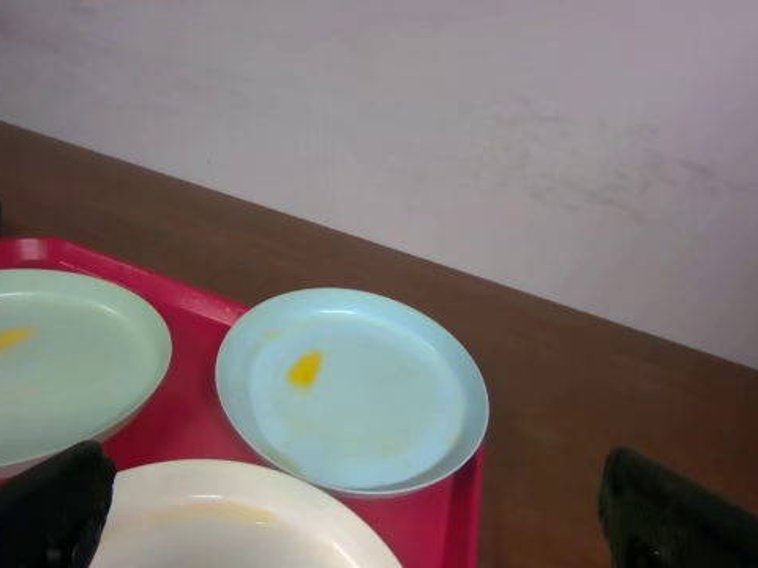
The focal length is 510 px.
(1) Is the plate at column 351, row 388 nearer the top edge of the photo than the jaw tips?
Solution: yes
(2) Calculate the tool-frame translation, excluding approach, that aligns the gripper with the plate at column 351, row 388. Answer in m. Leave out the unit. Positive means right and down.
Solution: [-0.002, 0.152]
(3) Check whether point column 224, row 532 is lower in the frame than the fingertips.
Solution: yes
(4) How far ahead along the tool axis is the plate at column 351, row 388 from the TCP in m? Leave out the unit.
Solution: 0.232
